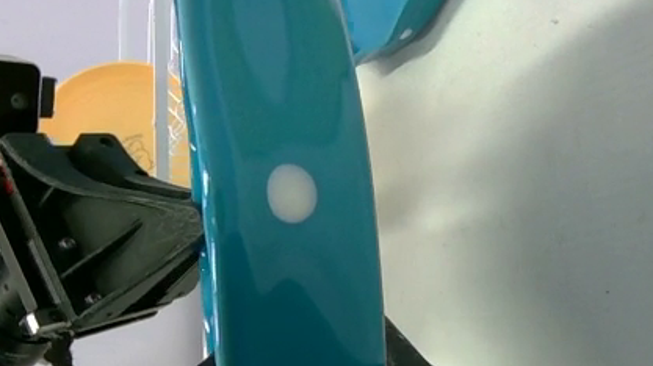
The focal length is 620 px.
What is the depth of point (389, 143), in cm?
36.3
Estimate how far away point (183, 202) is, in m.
0.26
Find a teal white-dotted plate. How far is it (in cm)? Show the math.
Pixel: (276, 257)
Opposite edges: (203, 220), (374, 204)
Size in pixels = sqrt((374 - 203)^2 + (220 - 204)^2) = 172 px
Physical size: about 2.5 cm
Distance = focal length * physical size / size in pixels = 620 * 2.5 / 172 = 9.0 cm
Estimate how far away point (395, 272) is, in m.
0.35
